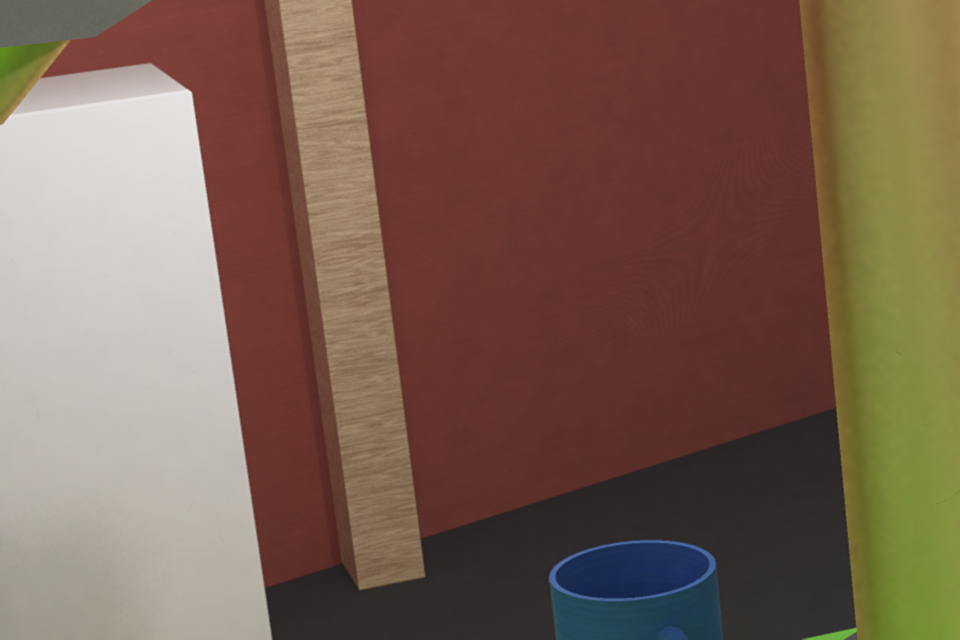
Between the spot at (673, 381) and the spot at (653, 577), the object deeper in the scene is the spot at (673, 381).
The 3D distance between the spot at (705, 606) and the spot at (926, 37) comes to fifty centimetres.
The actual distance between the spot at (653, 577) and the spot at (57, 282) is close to two hundred centimetres.
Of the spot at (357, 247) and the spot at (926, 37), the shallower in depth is the spot at (926, 37).
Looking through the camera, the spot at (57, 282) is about two hundred ninety-four centimetres away.
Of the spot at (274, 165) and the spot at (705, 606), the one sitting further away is the spot at (274, 165).
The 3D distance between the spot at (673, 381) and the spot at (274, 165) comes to one hundred fourteen centimetres.
